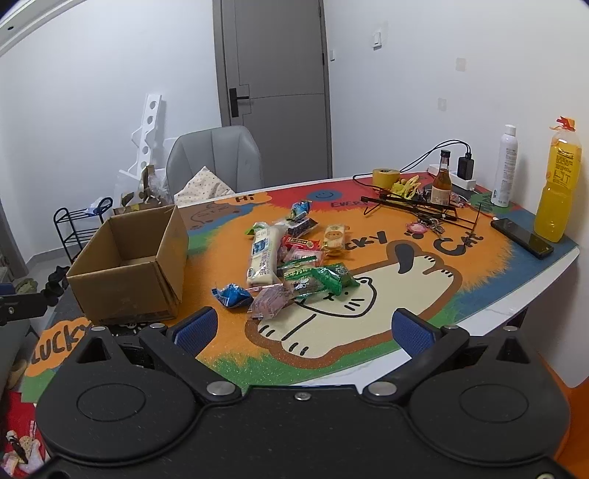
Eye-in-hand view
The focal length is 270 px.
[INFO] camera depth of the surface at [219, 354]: 30.7 cm
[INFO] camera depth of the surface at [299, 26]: 172.2 cm
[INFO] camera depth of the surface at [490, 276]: 39.1 cm
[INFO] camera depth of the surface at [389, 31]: 105.3 cm
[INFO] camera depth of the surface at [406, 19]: 89.8 cm
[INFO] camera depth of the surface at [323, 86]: 202.8 cm
